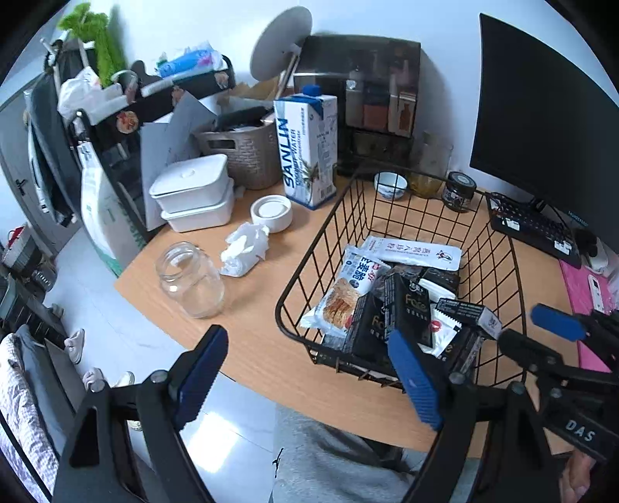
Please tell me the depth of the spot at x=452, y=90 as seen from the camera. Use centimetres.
34.6 centimetres.
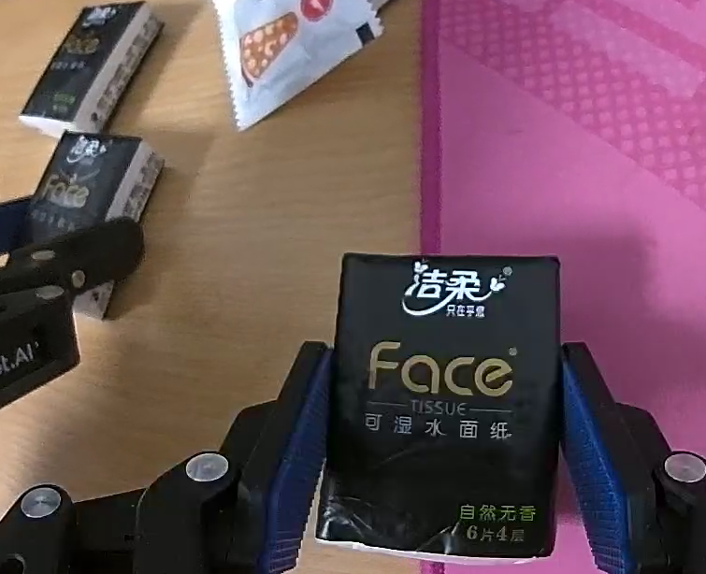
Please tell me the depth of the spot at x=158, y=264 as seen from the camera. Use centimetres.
18.9 centimetres.
